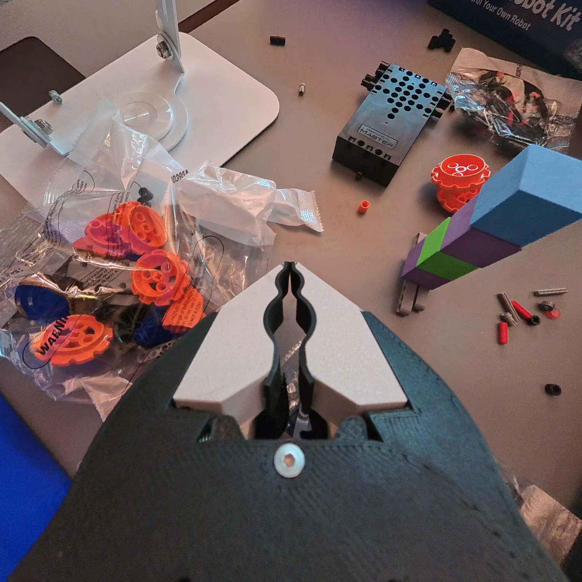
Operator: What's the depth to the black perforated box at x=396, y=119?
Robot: 8.2 in.
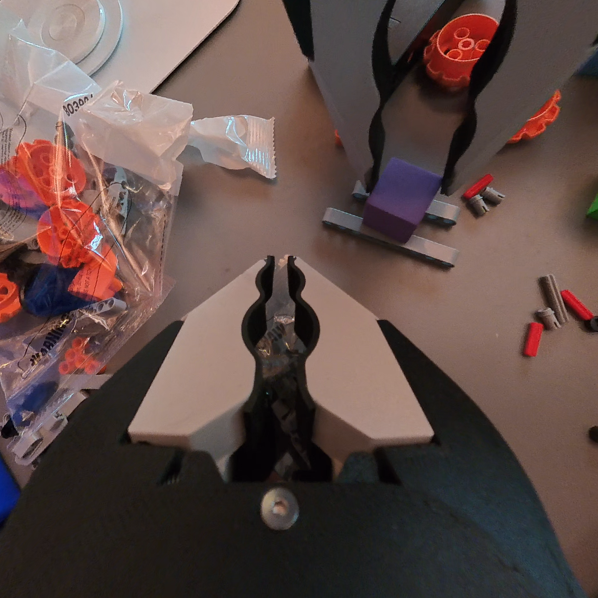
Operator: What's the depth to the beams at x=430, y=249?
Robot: 6.3 in.
